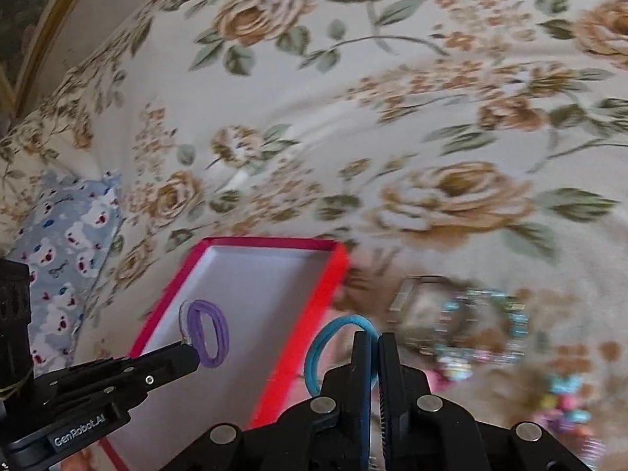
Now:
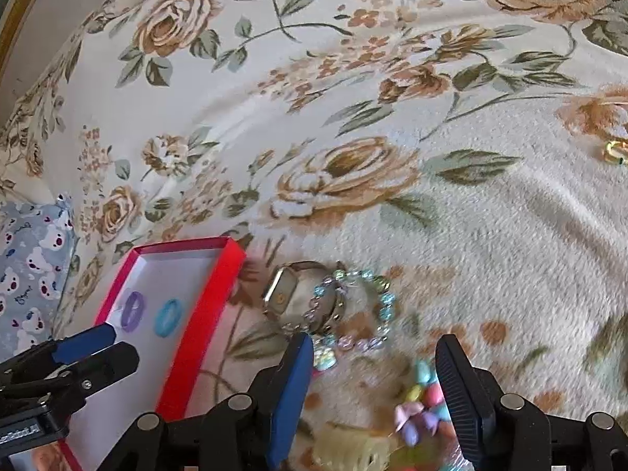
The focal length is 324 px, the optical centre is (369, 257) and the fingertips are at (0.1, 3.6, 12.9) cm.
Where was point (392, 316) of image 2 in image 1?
[524, 334]
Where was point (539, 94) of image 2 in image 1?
[625, 142]
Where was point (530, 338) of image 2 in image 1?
out of view
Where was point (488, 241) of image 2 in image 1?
[601, 273]
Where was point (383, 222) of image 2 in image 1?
[506, 246]
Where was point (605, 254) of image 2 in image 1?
out of view
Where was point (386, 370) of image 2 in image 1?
[519, 381]
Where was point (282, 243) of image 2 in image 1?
[396, 254]
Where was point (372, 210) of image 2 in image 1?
[493, 234]
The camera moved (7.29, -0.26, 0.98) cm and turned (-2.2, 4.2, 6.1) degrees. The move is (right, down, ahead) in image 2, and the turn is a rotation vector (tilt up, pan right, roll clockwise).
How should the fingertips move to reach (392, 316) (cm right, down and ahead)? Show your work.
Match in image 1: (524, 334)
Lens distortion: too large to triangulate
Depth: about 17.8 cm
Right of the camera = (x - centre x) * depth / focal length = (392 - 369) * 17.8 / 324 = 1.3 cm
Down from the camera = (y - centre y) * depth / focal length = (316 - 257) * 17.8 / 324 = 3.2 cm
From the fingertips = (right, down, depth) - fingertips = (1.3, 3.2, 17.8) - (0.1, 3.6, 12.9) = (1.2, -0.4, 4.9) cm
Would the fingertips close on that exact spot? no
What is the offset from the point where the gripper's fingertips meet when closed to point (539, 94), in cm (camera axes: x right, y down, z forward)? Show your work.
Match in image 1: (625, 142)
Lens distortion: too large to triangulate
Depth: about 23.8 cm
Right of the camera: about 15.5 cm
Down from the camera: about -14.9 cm
From the fingertips = (right, down, depth) - fingertips = (15.5, -14.9, 23.8) - (0.1, 3.6, 12.9) = (15.4, -18.5, 10.9) cm
Would the fingertips close on that exact spot? no
